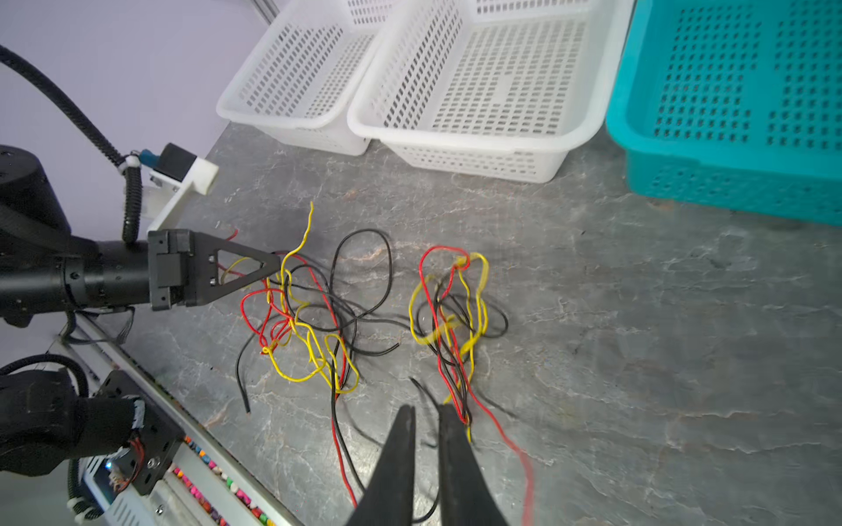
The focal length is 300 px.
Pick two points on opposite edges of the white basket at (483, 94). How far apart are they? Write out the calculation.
Physical size ≈ 26.3 cm
Edge pixels: (357, 91), (611, 91)
Size in the image = 611 - 357 = 254 px
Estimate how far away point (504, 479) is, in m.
0.253
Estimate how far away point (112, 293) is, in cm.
25.6
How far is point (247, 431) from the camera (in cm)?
34.9
